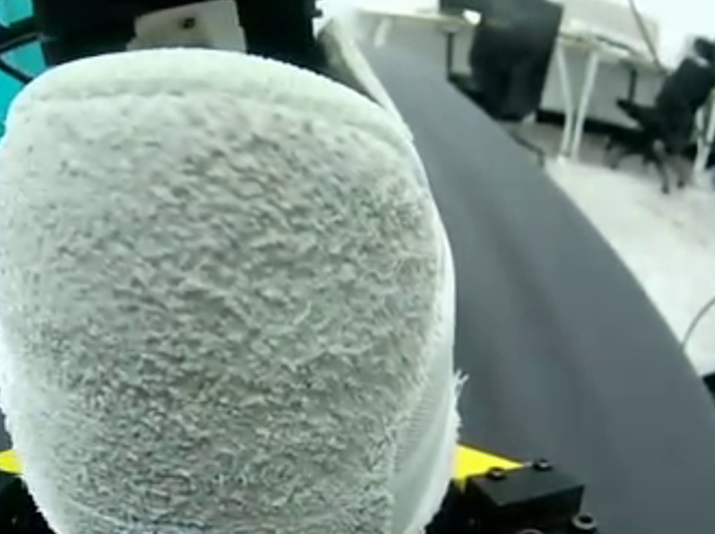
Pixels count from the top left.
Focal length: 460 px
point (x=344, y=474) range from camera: 58 mm
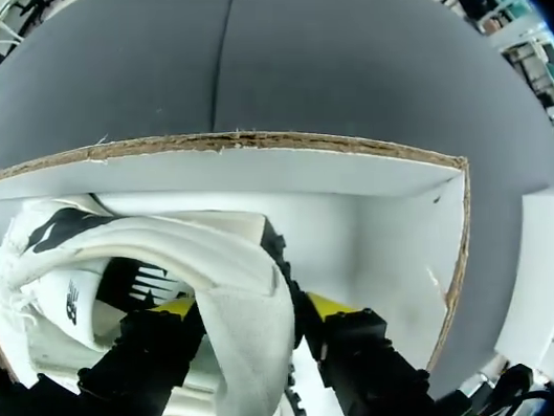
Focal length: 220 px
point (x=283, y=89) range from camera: 156 mm
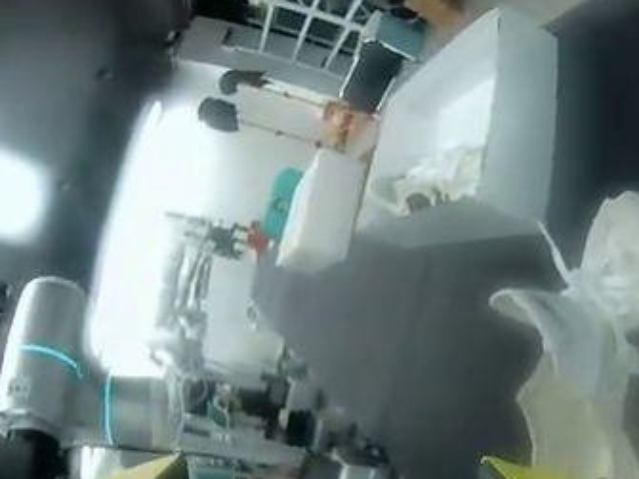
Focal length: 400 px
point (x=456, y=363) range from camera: 481 mm
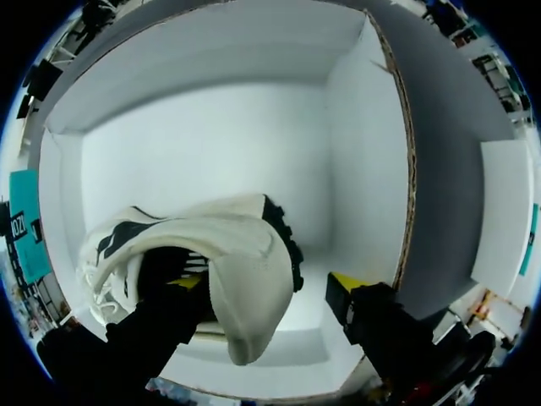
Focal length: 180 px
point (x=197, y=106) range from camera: 150 mm
